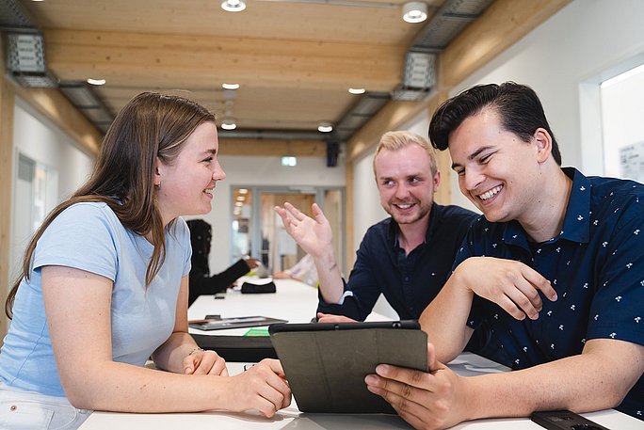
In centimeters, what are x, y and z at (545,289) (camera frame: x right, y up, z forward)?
(47, -16, 118)

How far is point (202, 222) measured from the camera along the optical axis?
4.80 m

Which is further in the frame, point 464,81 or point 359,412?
point 464,81

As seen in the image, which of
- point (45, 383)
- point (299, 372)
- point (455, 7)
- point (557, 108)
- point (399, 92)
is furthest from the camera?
point (399, 92)

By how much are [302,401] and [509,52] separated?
15.4 ft

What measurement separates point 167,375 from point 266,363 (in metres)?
0.21

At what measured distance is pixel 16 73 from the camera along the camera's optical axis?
598cm

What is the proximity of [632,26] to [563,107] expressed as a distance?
2.75ft

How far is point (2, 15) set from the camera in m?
5.30

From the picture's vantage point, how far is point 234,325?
233 cm

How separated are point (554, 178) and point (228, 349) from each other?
1059 mm

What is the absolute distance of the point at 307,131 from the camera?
1080 cm

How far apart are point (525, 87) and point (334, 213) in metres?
9.93

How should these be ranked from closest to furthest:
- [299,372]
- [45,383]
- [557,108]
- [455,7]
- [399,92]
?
[299,372] → [45,383] → [557,108] → [455,7] → [399,92]

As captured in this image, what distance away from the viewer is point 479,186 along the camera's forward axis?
1544 mm

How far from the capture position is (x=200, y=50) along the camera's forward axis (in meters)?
6.03

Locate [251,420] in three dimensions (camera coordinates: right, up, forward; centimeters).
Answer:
(-14, -40, 108)

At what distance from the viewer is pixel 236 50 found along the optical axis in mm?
6113

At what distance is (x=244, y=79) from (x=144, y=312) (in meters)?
5.12

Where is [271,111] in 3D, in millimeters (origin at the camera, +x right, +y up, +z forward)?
(-841, 1729, 9273)

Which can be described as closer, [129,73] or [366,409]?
[366,409]

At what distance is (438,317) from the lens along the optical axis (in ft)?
4.89
